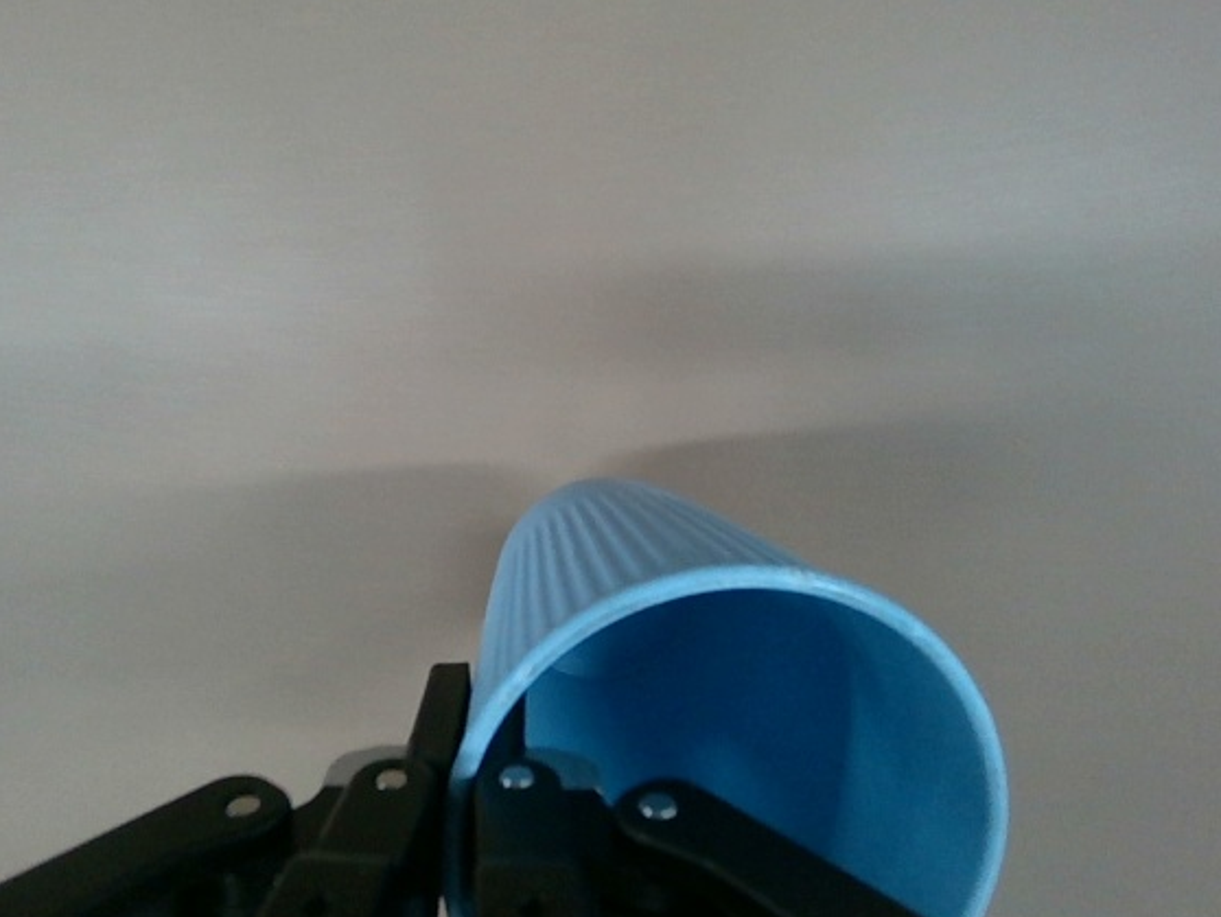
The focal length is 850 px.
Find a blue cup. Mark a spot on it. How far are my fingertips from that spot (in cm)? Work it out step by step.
Where the fingertips would meet: pixel (474, 748), depth ≈ 16.4 cm
Blue cup: pixel (668, 646), depth ≈ 23.6 cm
Ahead = object depth − fingertip depth = 23.6 − 16.4 = 7.2 cm
Right of the fingertips ≈ 5.0 cm
Down from the fingertips ≈ -0.1 cm
Straight-line distance = √(ahead² + right² + down²) = √(7.2² + 5.0² + (-0.1)²) = 8.8 cm
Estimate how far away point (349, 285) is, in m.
0.249
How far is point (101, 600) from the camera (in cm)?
26.1
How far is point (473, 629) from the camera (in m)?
0.265
